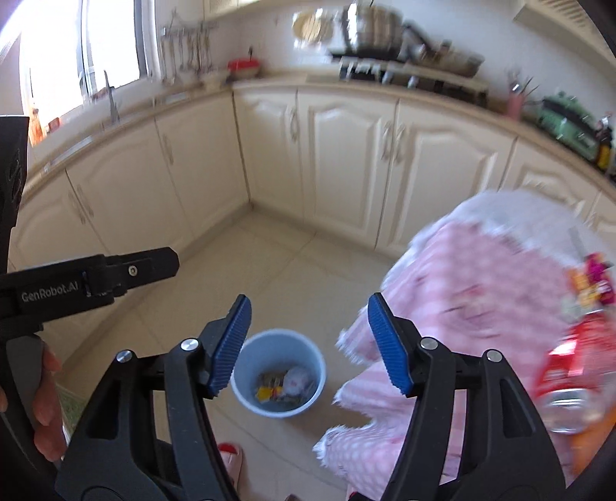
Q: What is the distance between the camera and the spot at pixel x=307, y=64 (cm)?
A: Maybe 121.5 cm.
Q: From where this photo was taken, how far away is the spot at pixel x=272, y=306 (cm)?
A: About 96.3 cm from the camera.
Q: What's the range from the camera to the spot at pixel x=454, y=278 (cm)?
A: Close to 18.0 cm.
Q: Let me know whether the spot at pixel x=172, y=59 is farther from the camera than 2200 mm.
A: No.
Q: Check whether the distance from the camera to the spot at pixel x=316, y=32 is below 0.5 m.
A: No.
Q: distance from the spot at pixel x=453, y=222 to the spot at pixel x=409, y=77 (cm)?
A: 73.0 cm or so.
